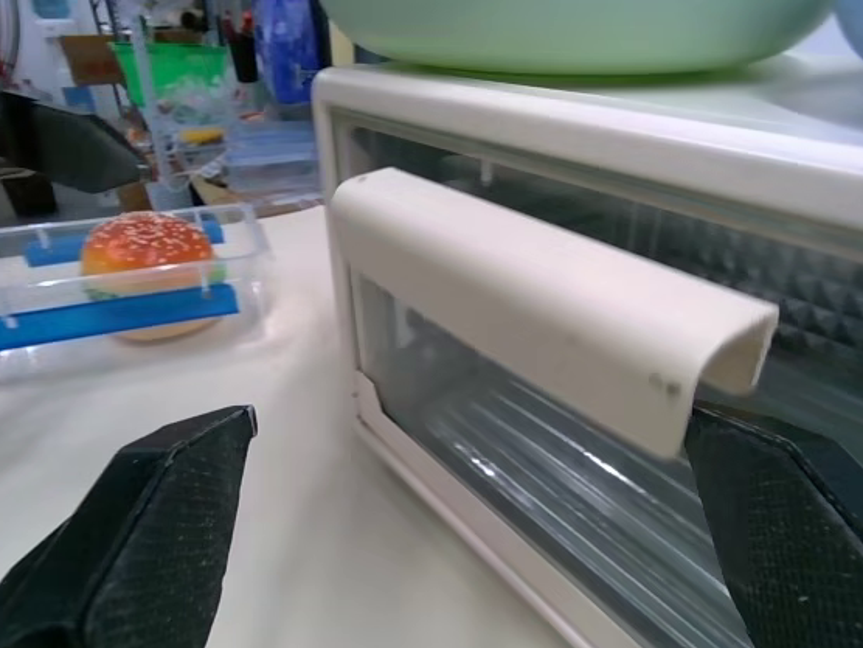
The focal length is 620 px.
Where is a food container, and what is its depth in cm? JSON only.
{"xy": [582, 38], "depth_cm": 16.4}
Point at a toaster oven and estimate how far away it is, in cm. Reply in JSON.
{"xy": [644, 311], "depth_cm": 10.4}
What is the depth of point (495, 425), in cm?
29.1
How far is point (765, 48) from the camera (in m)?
0.17
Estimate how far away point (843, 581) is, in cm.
6.2
